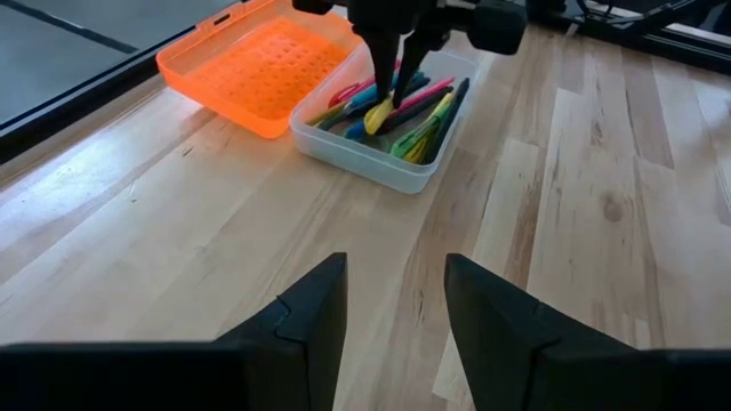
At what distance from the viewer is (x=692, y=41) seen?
582 millimetres

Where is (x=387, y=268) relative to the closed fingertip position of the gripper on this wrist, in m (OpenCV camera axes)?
(0.004, 0.024, 0.159)

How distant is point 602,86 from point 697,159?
0.492 ft

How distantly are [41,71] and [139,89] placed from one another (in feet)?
6.29

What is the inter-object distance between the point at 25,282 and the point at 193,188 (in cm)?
11.8

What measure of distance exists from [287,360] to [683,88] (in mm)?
681

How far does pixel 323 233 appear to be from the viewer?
0.926ft

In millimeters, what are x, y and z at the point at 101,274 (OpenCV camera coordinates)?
(-175, 43, 240)

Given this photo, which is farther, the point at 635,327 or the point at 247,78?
the point at 247,78

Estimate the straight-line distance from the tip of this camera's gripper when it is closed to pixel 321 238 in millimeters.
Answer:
175

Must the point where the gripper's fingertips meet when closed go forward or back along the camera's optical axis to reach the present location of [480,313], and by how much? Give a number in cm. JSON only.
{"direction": "back", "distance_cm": 3.0}

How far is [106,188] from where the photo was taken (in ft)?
0.94

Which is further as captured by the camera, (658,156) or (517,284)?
(658,156)

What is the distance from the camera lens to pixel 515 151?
37.7 centimetres

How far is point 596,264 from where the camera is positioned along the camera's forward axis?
0.29m

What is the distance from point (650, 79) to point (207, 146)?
23.52 inches

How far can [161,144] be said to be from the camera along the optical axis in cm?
32.4

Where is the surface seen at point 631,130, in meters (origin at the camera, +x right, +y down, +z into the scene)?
(0.309, -0.092, 0.430)

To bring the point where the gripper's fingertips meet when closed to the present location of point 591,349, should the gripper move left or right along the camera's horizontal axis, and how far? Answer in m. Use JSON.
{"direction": "right", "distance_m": 0.024}

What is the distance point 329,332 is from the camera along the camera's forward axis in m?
0.08

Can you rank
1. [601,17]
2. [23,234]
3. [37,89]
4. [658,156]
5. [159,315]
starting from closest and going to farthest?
1. [159,315]
2. [23,234]
3. [658,156]
4. [601,17]
5. [37,89]

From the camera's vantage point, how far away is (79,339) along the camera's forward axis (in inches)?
8.39

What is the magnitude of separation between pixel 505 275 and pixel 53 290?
0.30m

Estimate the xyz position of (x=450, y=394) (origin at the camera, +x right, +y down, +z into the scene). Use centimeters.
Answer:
(4.9, 11.0, 21.7)

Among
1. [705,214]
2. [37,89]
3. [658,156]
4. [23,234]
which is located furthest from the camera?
[37,89]

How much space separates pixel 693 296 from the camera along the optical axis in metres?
0.28
